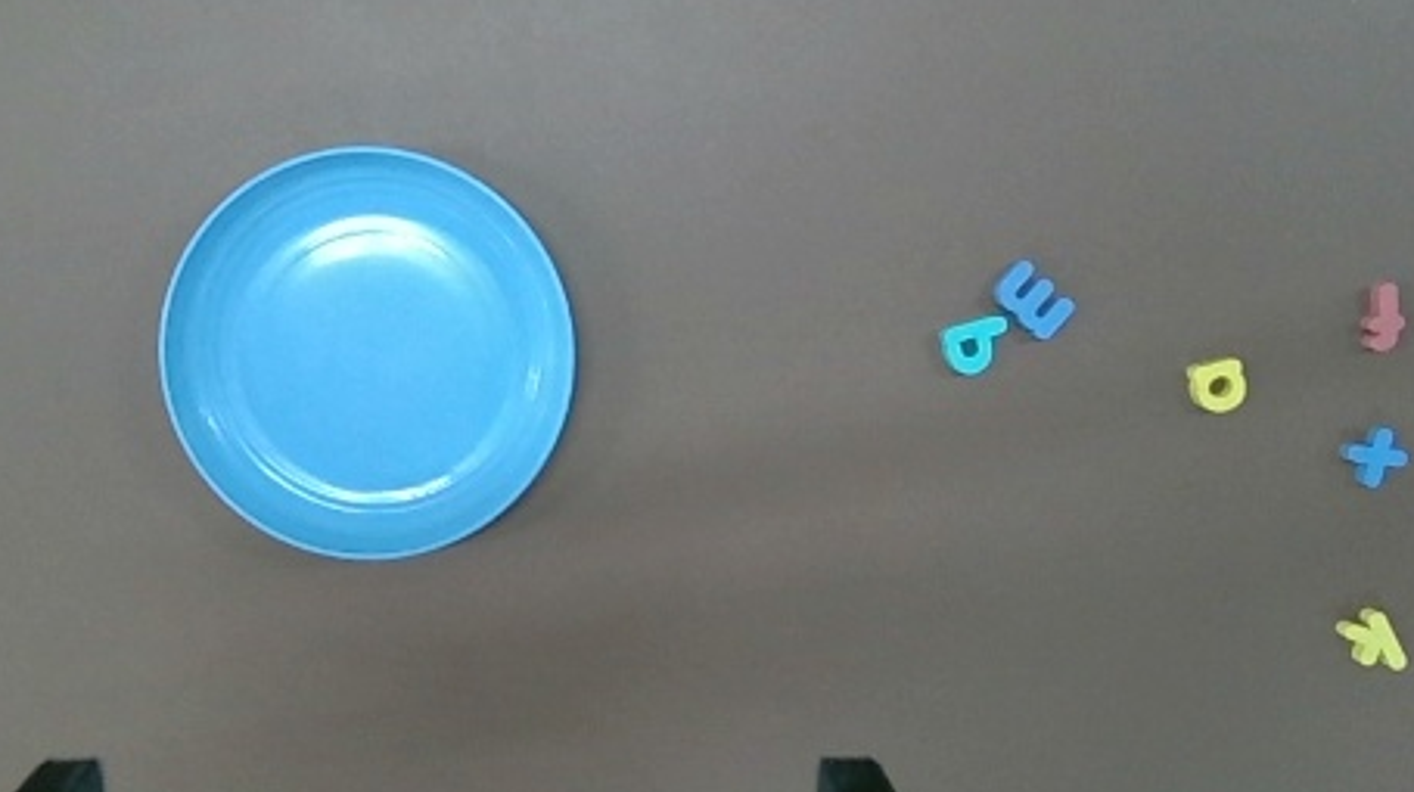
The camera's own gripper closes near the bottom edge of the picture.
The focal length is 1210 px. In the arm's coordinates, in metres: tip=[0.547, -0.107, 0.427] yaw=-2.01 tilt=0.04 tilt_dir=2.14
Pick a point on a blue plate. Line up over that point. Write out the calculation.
Blue plate: pixel (368, 349)
Where the gripper would land: (540, 352)
Error right in the image ≈ -0.085 m
Error up in the image ≈ 0.001 m
Image right, in the arm's axes = (cos(yaw), sin(yaw)) = (cos(-2.01), sin(-2.01)) = (-0.425, -0.905)
Image up, in the arm's axes = (-sin(yaw), cos(yaw)) = (0.905, -0.425)
Move = error right × image right + error up × image up = -0.085 × (-0.425, -0.905) + 0.001 × (0.905, -0.425) = (0.037, 0.077) m
New position = tip + move = (0.547, -0.107) + (0.037, 0.077) = (0.584, -0.030) m
Length of the move = √(0.037² + 0.077²) = 0.085 m
Lined up before the move (within 0.02 m)? 0.085 ≥ 0.02, so no
